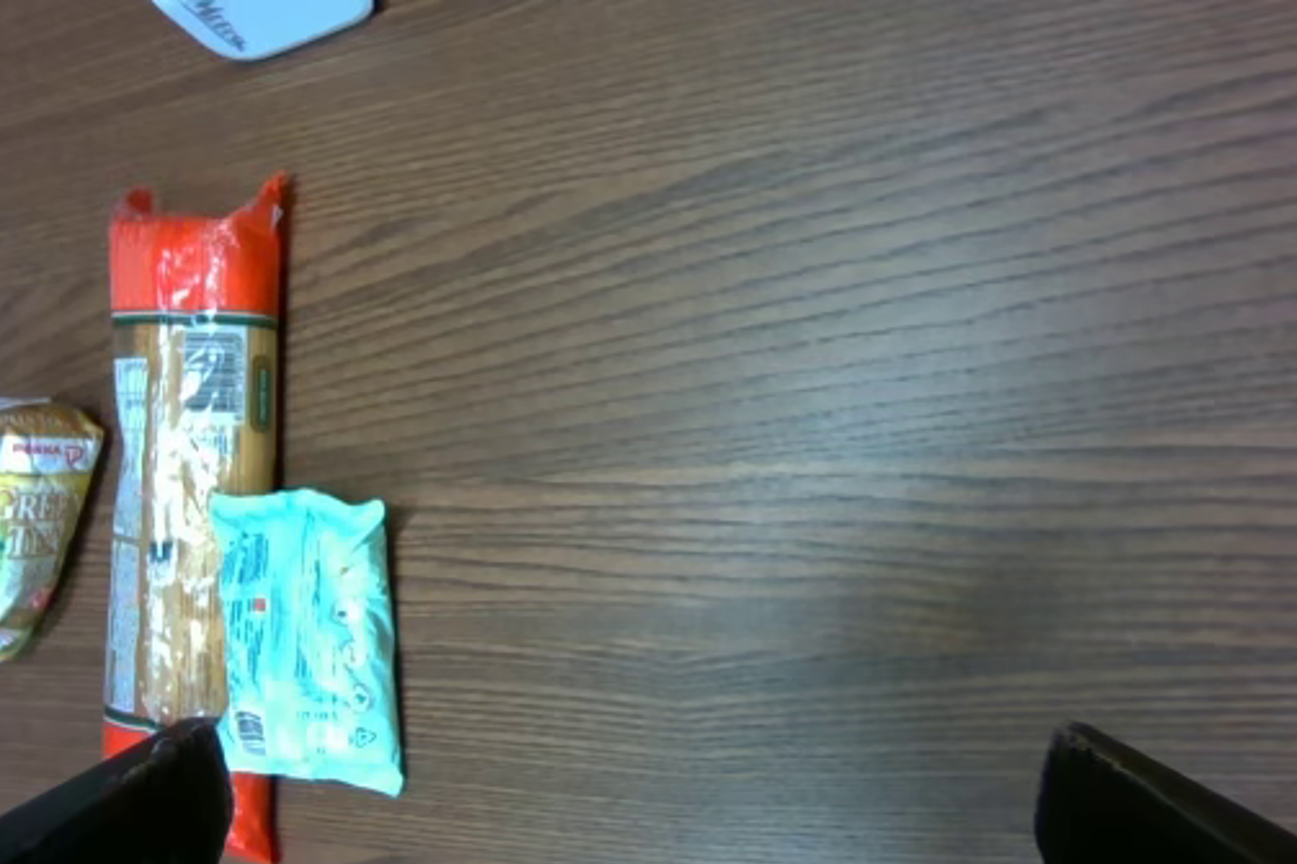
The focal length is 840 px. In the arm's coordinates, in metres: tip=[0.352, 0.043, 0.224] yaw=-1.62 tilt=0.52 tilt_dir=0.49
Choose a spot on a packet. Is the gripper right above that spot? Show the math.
Packet: pixel (27, 442)
Going straight down, the gripper lands at: (806, 560)
Offset right in the picture ~ -0.358 m
Offset up in the picture ~ 0.046 m
Picture right, in the arm's axes = (cos(yaw), sin(yaw)) = (cos(-1.62), sin(-1.62)) = (-0.049, -0.999)
Picture up, in the arm's axes = (-sin(yaw), cos(yaw)) = (0.999, -0.049)
Move = offset right * picture right + offset up * picture up = -0.358 * (-0.049, -0.999) + 0.046 * (0.999, -0.049) = (0.063, 0.355) m
New position = tip + move = (0.352, 0.043) + (0.063, 0.355) = (0.415, 0.398) m
Length of the move = sqrt(0.063**2 + 0.355**2) = 0.361 m
Lined up (within 0.02 m)? 0.361 >= 0.02, so no
